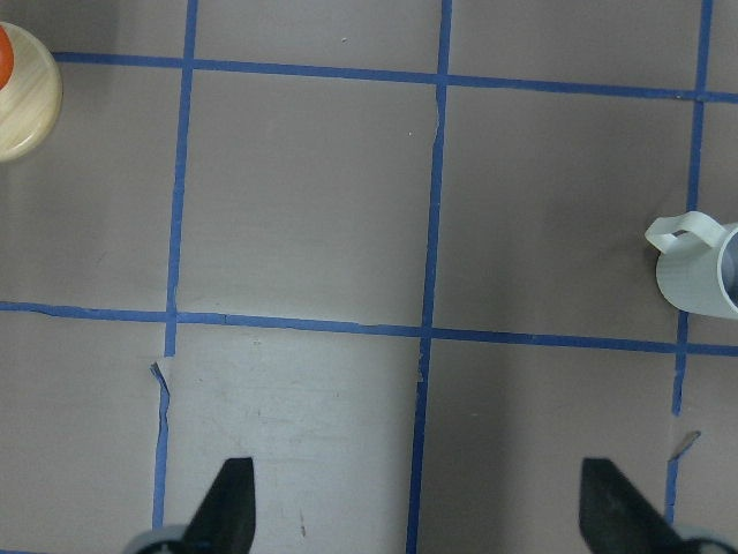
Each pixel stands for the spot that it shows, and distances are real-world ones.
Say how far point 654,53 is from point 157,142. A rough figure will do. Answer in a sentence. The distance separating point 654,53 and point 157,142 is roughly 47 cm.
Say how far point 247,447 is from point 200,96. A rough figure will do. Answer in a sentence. The distance separating point 247,447 and point 200,96 is roughly 33 cm.
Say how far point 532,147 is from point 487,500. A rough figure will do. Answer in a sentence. The distance separating point 532,147 and point 487,500 is roughly 33 cm.
